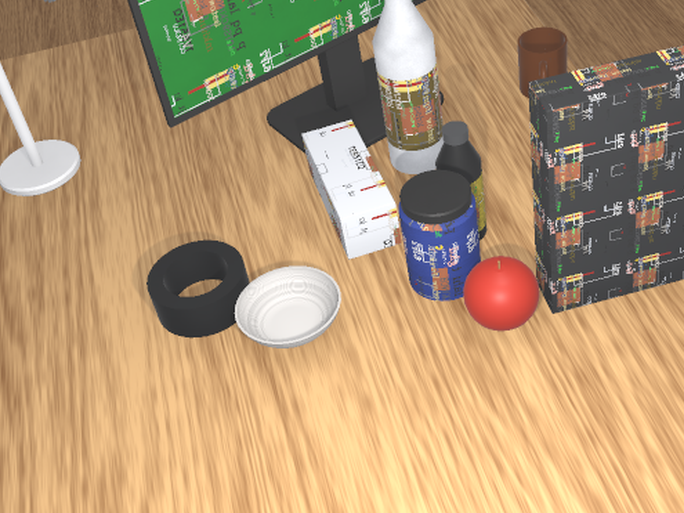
What's the z-distance of the box near [351, 190] from the camera? Answer in a sentence.
The box near [351, 190] has a depth from the camera of 1.29 metres.
what is distance of the bowl near [288, 306] to the camera
Answer in a sentence.
The bowl near [288, 306] is at a depth of 1.25 metres.
How distant is the box near [351, 190] from the bowl near [288, 306]? Answer in a sentence.
The bowl near [288, 306] and the box near [351, 190] sit about 0.16 metres from each other.
